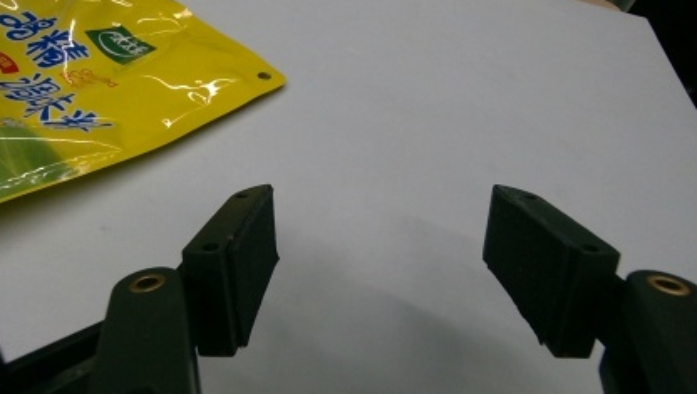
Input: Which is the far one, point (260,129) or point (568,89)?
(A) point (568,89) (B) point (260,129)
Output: (A) point (568,89)
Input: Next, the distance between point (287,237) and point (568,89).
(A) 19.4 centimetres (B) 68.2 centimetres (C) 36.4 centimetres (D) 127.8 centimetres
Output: (A) 19.4 centimetres
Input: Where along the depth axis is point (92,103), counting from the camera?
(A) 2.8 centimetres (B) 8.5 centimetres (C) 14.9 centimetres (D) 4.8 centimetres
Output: (C) 14.9 centimetres
